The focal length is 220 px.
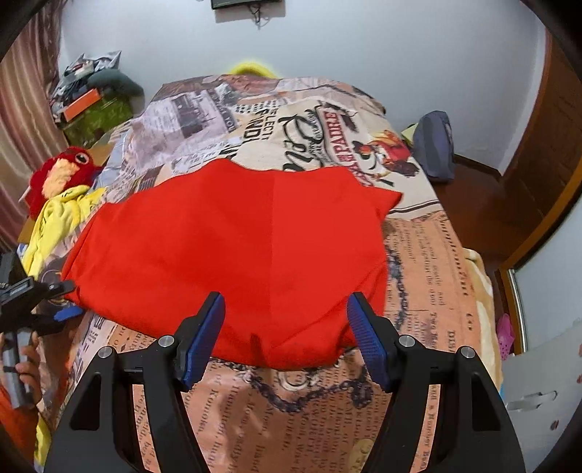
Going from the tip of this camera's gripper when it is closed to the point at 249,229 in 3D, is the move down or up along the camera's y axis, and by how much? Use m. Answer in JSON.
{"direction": "up", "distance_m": 0.049}

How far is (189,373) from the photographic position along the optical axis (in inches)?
2.42

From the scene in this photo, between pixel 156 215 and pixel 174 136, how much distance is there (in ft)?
1.068

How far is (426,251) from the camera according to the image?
25.8 centimetres

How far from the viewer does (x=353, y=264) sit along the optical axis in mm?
210

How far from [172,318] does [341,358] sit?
0.166 meters

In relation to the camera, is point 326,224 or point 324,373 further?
point 326,224

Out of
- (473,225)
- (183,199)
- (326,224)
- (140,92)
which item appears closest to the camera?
(326,224)

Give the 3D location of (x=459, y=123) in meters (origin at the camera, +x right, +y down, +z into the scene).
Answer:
(1.199, -0.804, 1.027)

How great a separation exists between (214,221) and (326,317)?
0.519 feet

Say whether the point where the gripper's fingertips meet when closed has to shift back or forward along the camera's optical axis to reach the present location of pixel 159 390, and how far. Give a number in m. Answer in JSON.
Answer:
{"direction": "back", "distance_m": 0.081}

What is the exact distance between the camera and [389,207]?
0.236 metres

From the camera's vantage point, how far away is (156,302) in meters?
0.191

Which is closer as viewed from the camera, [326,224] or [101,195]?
[326,224]

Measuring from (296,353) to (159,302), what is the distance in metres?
0.140

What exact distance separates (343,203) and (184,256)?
18.7cm

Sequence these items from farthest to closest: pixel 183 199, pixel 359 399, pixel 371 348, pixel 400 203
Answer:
1. pixel 400 203
2. pixel 183 199
3. pixel 359 399
4. pixel 371 348

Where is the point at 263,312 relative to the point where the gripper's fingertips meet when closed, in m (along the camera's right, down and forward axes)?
(-0.020, 0.027, 0.062)

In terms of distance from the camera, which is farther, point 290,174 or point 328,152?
point 328,152

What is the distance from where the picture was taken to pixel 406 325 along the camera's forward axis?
0.206m

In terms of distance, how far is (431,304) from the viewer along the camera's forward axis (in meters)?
0.210

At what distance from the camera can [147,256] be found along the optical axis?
8.98 inches

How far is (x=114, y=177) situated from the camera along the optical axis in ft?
1.486

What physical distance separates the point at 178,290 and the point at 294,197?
16.6 centimetres

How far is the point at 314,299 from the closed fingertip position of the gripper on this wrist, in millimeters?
72

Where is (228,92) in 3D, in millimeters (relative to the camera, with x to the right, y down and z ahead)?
(-165, -435, 543)

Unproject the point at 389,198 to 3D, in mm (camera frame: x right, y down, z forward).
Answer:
(121, -49, 236)
